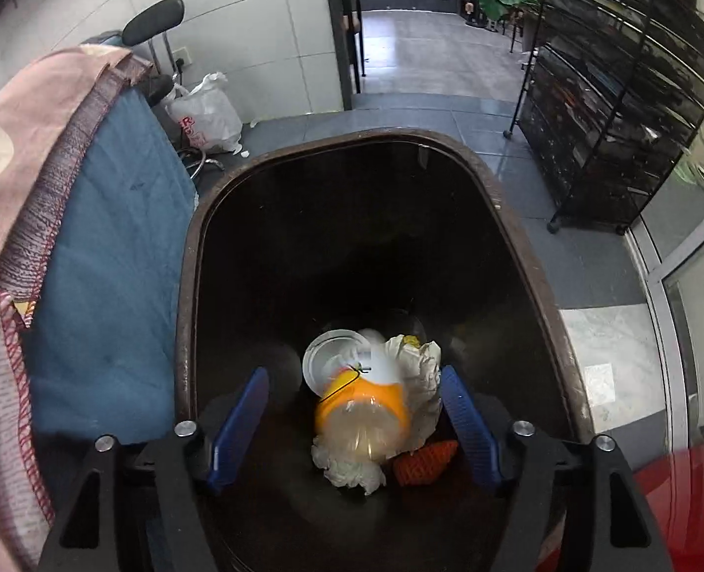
Q: depth of the dark bin at [454, 219]
Give it in metres. Digits only.
A: 0.229
Q: Which is the far one, the spot at [390, 58] or the spot at [201, 262]?
A: spot at [390, 58]
Q: Looking at this photo, what's the depth of the spot at [542, 225] in metres? Digits only.
A: 0.788
